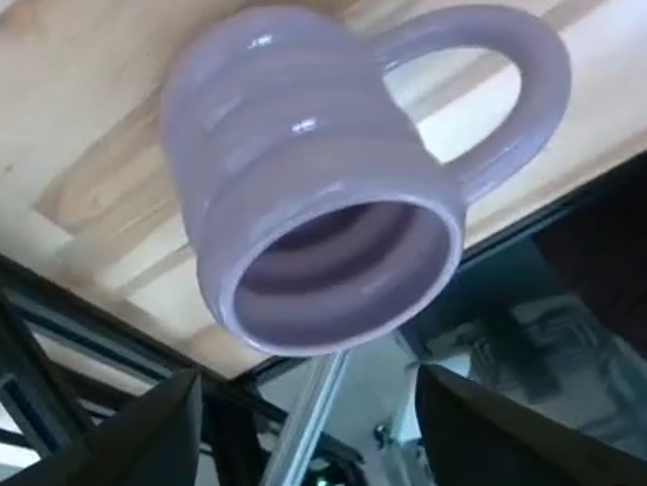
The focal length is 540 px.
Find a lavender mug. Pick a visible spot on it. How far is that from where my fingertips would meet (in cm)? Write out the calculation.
Where the fingertips would meet: at (307, 391), depth ~ 11.0 cm
Lavender mug: at (324, 203), depth ~ 13.6 cm
Forward = object depth - fingertip depth = 13.6 - 11.0 = 2.6 cm
Right of the fingertips ~ 0.7 cm
Down from the fingertips ~ -4.3 cm
Total distance = sqrt(forward**2 + right**2 + down**2) = sqrt(2.6**2 + 0.7**2 + (-4.3)**2) = 5.1 cm
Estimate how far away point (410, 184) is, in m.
0.139
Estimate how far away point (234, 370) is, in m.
0.423
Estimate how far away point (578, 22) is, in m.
0.259
